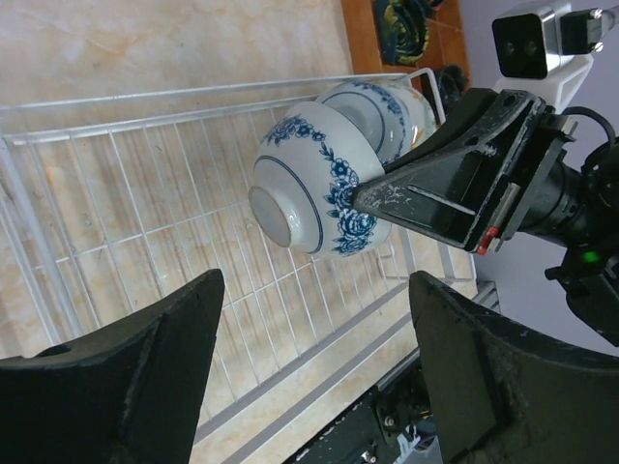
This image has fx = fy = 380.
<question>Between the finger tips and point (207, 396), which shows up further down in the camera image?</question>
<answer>Point (207, 396).</answer>
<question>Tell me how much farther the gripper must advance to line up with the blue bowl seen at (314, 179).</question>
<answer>8.3 cm.</answer>
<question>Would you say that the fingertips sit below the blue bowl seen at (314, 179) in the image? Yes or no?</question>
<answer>Yes.</answer>
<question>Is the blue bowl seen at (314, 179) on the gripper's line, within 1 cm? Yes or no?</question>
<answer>No.</answer>
